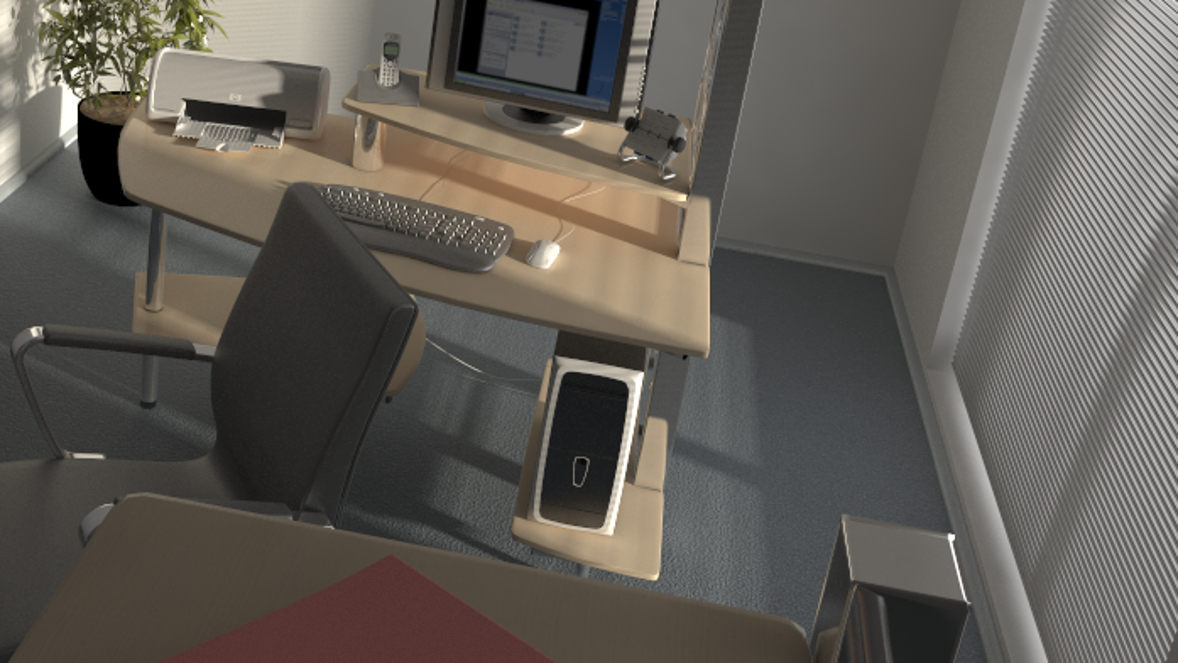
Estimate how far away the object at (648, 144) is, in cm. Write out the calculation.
Endpoints: (651, 107), (627, 163)
Physical size ≈ 13.7 cm
Size in pixels = √((651 − 627)² + (163 − 107)²) = 61 px
Focal length ≈ 1500 px
Depth = focal length × physical size / size in pixels = 1500 × 13.7 / 61 = 336.9 cm
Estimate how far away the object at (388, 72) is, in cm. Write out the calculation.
Endpoints: (387, 33), (387, 104)
Physical size ≈ 17.2 cm
Size in pixels = 104 − 33 = 71 px
Depth = focal length × physical size / size in pixels = 1500 × 17.2 / 71 = 363.4 cm
